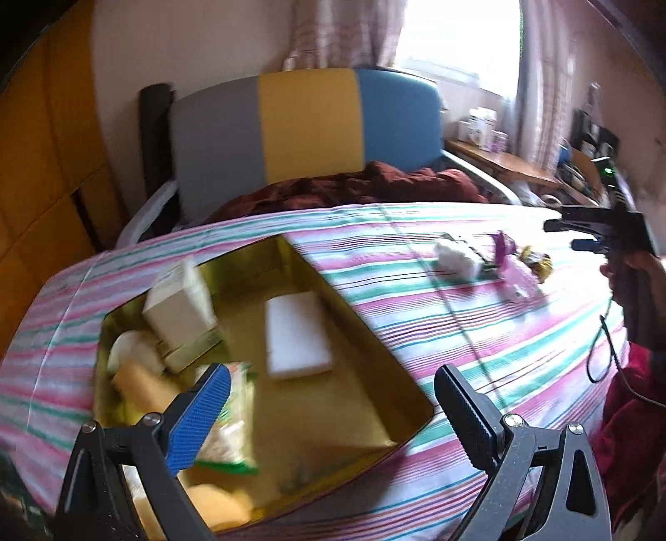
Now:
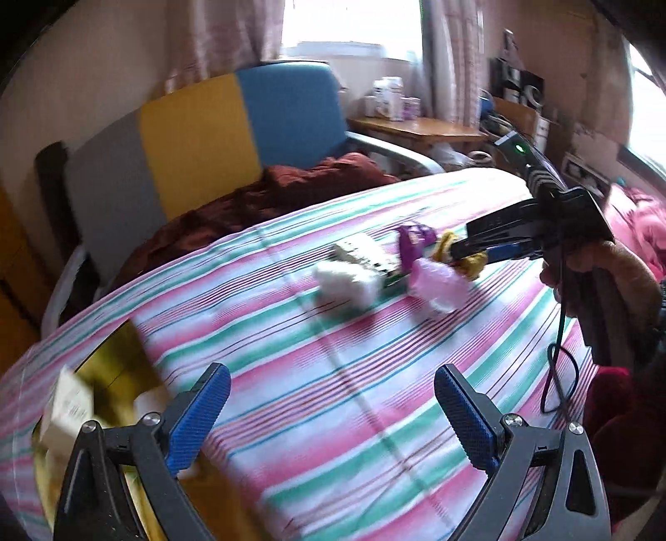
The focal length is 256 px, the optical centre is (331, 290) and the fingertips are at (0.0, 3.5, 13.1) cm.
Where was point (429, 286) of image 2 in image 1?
[513, 276]
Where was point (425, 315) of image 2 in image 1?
[507, 296]
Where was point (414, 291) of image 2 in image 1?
[504, 276]
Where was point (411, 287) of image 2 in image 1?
[500, 275]
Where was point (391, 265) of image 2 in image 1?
[487, 258]
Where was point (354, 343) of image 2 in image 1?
[462, 300]
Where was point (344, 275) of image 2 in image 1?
[458, 252]
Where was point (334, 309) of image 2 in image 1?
[445, 275]
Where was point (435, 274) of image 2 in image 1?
[518, 268]
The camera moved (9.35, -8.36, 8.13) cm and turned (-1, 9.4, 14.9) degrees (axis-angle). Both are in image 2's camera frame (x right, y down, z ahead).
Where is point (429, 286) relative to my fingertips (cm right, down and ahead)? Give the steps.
Same point in image 1: (513, 276)
Lens distortion: too large to triangulate
Estimated depth ≈ 24.6 cm
Right of the camera ≈ 10.0 cm
Down from the camera ≈ -0.4 cm
From the fingertips = (right, down, depth) − fingertips = (10.0, -0.4, 24.6) − (0.0, 3.5, 13.1) = (10.0, -3.9, 11.5) cm
Is that point where the fingertips would close? no
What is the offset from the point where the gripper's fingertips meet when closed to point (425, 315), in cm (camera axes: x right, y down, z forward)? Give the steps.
Same point in image 1: (507, 296)
Lens distortion: too large to triangulate
Estimated depth ≈ 26.7 cm
Right of the camera ≈ 10.4 cm
Down from the camera ≈ 2.7 cm
From the fingertips = (right, down, depth) − fingertips = (10.4, 2.7, 26.7) − (0.0, 3.5, 13.1) = (10.4, -0.8, 13.6) cm
Is that point where the fingertips would close? no
